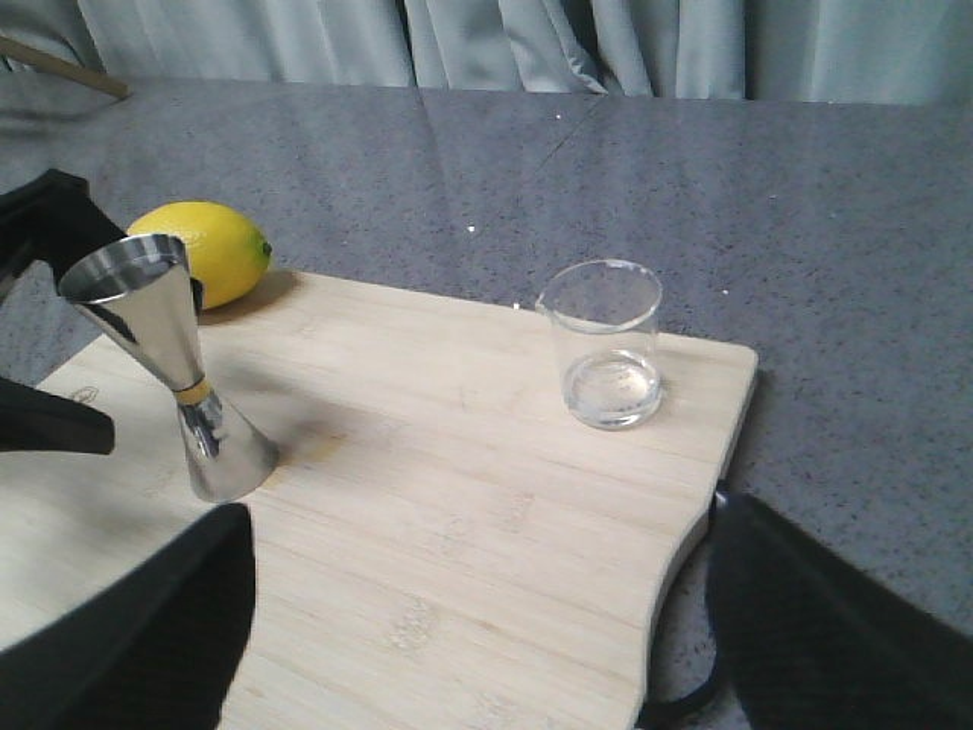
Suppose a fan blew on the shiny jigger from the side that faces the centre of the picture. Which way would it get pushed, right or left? left
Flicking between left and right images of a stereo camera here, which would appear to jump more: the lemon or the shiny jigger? the shiny jigger
